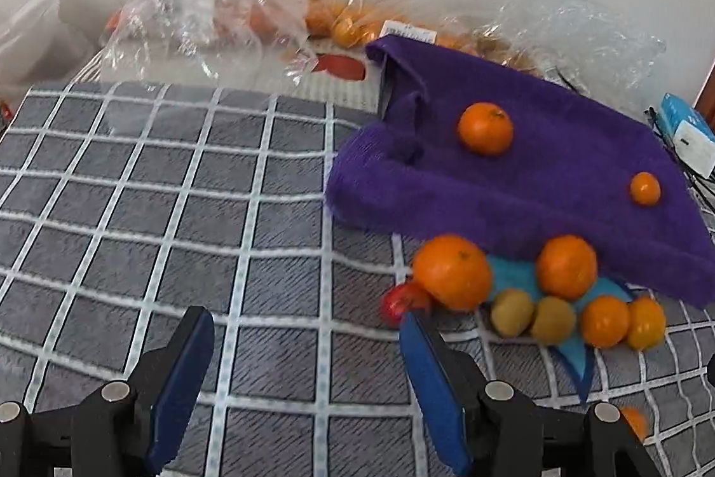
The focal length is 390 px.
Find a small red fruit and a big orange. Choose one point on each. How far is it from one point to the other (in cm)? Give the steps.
Small red fruit: at (407, 296), depth ≈ 17.5 cm
Big orange: at (449, 265), depth ≈ 17.1 cm
Difference in the image plane ≈ 2.4 cm
Depth difference = 17.5 - 17.1 = 0.4 cm
Straight-line distance = √(difference in the image plane² + depth difference²) = √(2.4² + 0.4²) = 2.4 cm
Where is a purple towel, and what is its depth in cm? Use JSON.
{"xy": [407, 176], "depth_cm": 20.2}
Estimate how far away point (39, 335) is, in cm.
14.9
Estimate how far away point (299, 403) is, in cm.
15.1
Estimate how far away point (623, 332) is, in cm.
16.6
